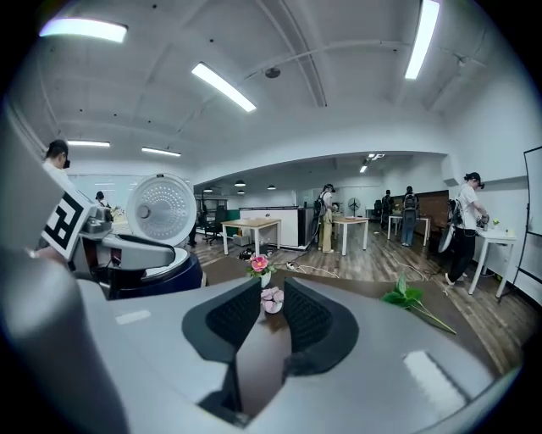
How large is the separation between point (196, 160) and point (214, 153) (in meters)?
1.30

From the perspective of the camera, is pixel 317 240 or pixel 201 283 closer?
pixel 201 283

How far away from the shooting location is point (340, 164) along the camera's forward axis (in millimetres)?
4983

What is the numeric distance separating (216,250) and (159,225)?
2.97 metres

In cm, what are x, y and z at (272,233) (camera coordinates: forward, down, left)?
(315.0, 46.1, 2.6)

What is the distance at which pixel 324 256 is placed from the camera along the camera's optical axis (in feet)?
8.09

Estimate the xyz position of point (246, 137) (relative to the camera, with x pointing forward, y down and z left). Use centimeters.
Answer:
(336.3, -225.1, 79.5)

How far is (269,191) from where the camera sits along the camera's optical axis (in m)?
5.80

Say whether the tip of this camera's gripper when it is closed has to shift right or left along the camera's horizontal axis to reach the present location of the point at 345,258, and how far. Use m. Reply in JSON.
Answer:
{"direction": "right", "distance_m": 1.410}

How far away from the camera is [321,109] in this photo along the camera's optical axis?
2307mm

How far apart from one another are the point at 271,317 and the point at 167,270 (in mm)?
326

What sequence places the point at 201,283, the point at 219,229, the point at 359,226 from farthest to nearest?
the point at 359,226 > the point at 219,229 > the point at 201,283

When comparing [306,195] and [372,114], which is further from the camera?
[306,195]

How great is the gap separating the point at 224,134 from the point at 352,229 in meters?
5.93

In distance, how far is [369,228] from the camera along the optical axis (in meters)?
4.66

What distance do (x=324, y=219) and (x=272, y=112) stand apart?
298.3 cm

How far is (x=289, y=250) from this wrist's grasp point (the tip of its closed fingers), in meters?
2.98

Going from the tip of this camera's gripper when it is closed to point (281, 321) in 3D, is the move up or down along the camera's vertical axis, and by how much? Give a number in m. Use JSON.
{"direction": "down", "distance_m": 0.270}

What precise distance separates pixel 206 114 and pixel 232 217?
121.87 inches

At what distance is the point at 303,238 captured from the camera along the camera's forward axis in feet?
9.53

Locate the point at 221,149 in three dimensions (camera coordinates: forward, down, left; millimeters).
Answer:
(3930, -2236, 1773)

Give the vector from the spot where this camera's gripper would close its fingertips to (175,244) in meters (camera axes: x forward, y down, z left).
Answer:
(0.272, 0.050, 0.334)

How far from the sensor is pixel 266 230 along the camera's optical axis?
3196 millimetres

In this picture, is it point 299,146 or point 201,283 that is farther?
point 299,146

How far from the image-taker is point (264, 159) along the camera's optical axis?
317.1 centimetres

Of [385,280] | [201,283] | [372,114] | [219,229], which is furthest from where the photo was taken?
[219,229]

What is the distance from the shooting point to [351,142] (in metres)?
2.14
